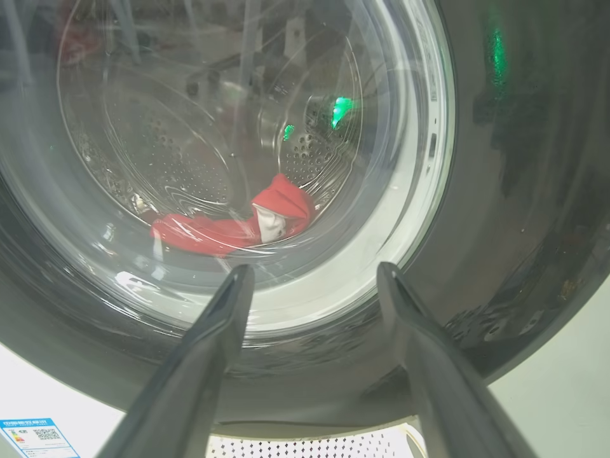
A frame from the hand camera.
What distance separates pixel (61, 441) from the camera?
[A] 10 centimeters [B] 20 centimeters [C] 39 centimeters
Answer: [C]
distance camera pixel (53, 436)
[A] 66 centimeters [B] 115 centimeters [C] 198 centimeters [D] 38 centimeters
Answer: [D]
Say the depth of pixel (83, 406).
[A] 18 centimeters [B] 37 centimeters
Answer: [B]
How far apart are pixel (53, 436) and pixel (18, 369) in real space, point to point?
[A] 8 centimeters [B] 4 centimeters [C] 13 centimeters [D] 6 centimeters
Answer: [C]
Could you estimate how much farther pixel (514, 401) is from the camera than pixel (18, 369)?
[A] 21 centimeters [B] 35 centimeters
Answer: [A]
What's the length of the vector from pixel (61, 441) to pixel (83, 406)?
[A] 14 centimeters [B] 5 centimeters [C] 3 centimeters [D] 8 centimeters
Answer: [D]
